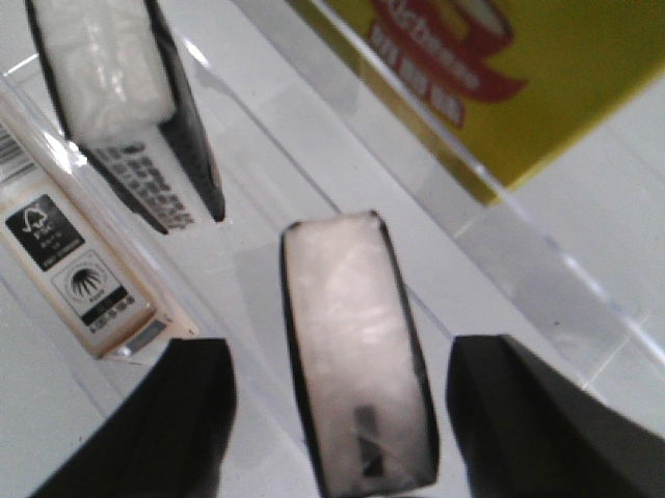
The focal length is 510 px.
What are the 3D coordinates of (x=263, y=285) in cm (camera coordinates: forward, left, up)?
(25.1, 3.2, -2.4)

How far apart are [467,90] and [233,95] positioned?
0.682ft

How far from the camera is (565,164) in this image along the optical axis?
290 mm

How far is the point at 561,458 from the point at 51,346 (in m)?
0.23

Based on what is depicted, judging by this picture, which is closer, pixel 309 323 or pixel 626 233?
pixel 309 323

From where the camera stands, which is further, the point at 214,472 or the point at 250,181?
the point at 250,181

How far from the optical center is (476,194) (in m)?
0.12

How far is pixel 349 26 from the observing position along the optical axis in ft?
0.35

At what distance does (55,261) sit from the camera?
0.525 ft

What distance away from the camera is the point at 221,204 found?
17.5 centimetres

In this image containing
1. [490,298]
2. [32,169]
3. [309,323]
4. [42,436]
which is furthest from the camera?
[490,298]

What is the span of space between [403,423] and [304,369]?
21 millimetres

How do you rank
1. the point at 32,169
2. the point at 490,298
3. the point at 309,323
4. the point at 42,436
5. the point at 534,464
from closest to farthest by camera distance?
the point at 534,464 → the point at 309,323 → the point at 32,169 → the point at 42,436 → the point at 490,298

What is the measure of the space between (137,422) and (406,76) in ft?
0.26

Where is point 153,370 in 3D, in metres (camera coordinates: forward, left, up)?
(0.098, 0.034, -0.026)

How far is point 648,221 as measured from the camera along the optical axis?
28.6 centimetres

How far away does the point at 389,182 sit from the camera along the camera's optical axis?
0.28m

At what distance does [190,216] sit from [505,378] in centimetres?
11.0

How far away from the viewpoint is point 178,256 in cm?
25.0

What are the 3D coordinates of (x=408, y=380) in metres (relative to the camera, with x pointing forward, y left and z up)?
(0.099, -0.015, -0.028)

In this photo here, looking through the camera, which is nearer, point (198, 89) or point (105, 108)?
point (105, 108)

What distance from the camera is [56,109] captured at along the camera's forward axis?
0.11 metres

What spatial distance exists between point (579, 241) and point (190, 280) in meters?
0.20
